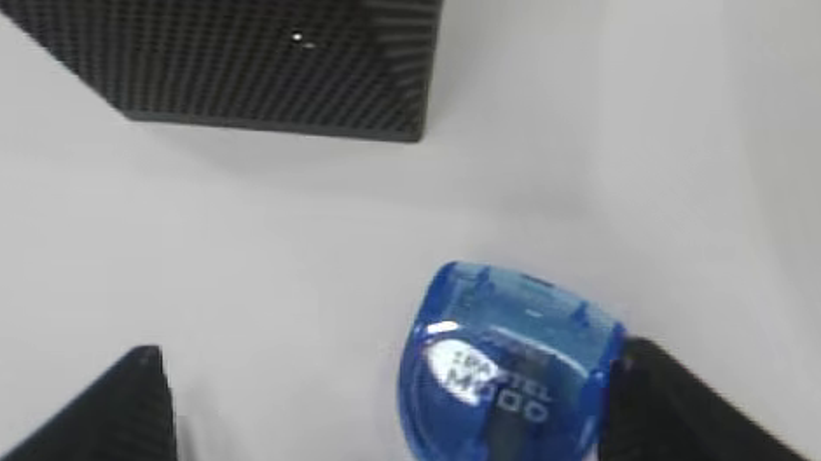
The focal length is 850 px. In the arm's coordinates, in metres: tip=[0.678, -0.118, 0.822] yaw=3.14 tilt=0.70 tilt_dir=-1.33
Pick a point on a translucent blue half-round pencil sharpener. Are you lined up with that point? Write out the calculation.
Translucent blue half-round pencil sharpener: at (505, 383)
Where the gripper would land if lowered vertically: (415, 375)
Error right in the picture ≈ 0.016 m
Error up in the picture ≈ -0.002 m
Picture right, in the arm's axes = (cos(yaw), sin(yaw)) = (cos(3.14), sin(3.14)) = (-1.000, 0.002)
Picture up, in the arm's axes = (-sin(yaw), cos(yaw)) = (-0.002, -1.000)
Move = error right × picture right + error up × picture up = 0.016 × (-1.000, 0.002) + (-0.002) × (-0.002, -1.000) = (-0.016, 0.002) m
Target = tip + move = (0.678, -0.118) + (-0.016, 0.002) = (0.662, -0.116) m
Length of the move = √((-0.016)² + 0.002²) = 0.016 m
Lined up (within 0.02 m)? 0.016 < 0.02, so yes
